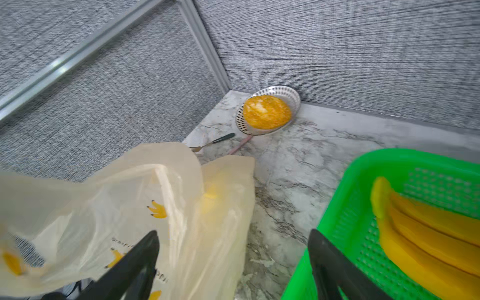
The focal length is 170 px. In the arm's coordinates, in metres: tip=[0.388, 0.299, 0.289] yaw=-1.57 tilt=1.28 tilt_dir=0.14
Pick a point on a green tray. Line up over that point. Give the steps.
Green tray: pixel (419, 171)
Where the gripper would land: (290, 286)
Gap right in the image ~ 0.203 m
Gap up in the image ~ 0.117 m
Image right, in the arm's axes = (cos(yaw), sin(yaw)) = (cos(-1.57), sin(-1.57)) = (0.001, -1.000)
Image up, in the arm's axes = (-sin(yaw), cos(yaw)) = (1.000, 0.001)
Move = gap right * image right + gap up * image up = 0.203 * (0.001, -1.000) + 0.117 * (1.000, 0.001) = (0.117, -0.203) m
Target = tip + move = (0.388, 0.299) + (0.117, -0.203) = (0.505, 0.096) m
Length of the move = sqrt(0.117**2 + (-0.203)**2) = 0.234 m
Lined up before the move (within 0.02 m)? 0.234 >= 0.02, so no
